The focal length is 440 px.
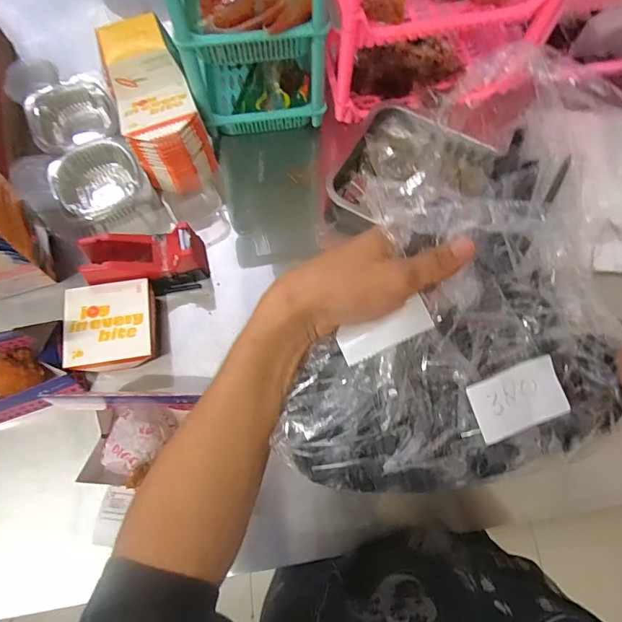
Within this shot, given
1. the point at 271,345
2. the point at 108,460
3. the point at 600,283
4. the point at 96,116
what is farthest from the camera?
the point at 96,116

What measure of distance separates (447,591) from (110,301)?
1.652 ft

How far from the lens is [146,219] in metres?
0.722

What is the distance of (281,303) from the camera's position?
0.275 metres

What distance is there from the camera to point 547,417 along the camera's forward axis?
11.47 inches

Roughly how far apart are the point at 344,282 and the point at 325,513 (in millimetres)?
546

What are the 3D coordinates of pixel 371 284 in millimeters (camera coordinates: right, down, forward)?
(36, -16, 267)

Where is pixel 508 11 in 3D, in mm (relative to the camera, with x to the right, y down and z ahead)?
(265, -402, 590)

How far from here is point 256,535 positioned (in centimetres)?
66.8

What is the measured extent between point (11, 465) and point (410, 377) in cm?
52.7

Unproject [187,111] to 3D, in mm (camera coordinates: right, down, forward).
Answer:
(-169, -274, 606)

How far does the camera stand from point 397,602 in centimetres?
38.3

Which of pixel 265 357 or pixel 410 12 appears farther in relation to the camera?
pixel 410 12

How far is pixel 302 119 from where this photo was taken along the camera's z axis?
0.712m

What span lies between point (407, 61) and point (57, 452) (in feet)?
2.510

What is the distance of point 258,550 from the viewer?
2.167ft

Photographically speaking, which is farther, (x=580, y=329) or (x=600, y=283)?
(x=600, y=283)

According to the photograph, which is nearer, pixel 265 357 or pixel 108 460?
pixel 265 357

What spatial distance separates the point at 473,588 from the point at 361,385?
21.3 centimetres

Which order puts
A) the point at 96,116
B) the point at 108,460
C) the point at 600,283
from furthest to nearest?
1. the point at 96,116
2. the point at 600,283
3. the point at 108,460

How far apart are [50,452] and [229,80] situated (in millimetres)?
647

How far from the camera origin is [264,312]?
279mm

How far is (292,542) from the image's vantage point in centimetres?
67.8
